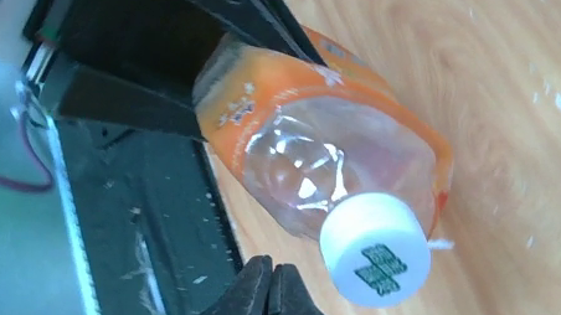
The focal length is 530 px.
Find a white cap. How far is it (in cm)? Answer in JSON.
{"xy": [374, 239], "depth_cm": 14.3}
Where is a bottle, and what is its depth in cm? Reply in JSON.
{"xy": [330, 153], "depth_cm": 16.8}
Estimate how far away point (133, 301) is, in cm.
38.0
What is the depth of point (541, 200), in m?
0.28
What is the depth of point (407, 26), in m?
0.34
